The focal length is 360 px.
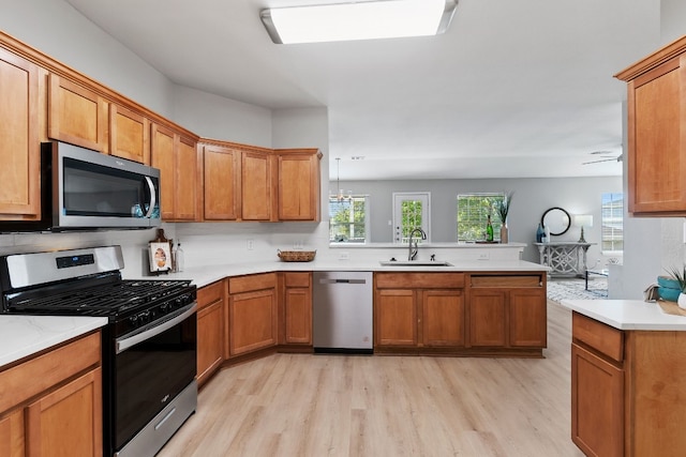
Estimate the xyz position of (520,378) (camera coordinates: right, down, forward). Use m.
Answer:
(1.46, 1.24, 2.94)

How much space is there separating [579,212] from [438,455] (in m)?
8.94

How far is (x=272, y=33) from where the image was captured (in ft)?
7.89

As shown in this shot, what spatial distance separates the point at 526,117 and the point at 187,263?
440 centimetres

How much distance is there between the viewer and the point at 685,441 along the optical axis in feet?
4.97

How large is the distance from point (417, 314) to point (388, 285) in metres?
0.39

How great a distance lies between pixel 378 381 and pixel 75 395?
6.76ft

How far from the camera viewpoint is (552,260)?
8.49 metres

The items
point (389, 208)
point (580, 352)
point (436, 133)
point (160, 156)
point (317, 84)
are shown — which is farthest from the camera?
point (389, 208)

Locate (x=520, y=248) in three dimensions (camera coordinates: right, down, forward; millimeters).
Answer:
(1975, 227, 3965)

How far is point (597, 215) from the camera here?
8.90 m

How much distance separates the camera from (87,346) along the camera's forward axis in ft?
4.97

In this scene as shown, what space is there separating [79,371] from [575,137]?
665 centimetres

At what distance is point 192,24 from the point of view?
2436 mm

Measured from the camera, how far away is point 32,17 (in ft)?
6.52

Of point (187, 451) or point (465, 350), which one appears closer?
point (187, 451)

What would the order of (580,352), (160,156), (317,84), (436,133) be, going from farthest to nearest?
(436,133)
(317,84)
(160,156)
(580,352)

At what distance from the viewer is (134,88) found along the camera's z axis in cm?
288

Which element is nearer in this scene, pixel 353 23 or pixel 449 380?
pixel 353 23

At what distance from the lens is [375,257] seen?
4062 mm

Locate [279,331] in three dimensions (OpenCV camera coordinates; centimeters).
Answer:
(-62, 100, 346)

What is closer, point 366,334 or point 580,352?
point 580,352

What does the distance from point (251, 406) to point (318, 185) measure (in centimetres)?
227
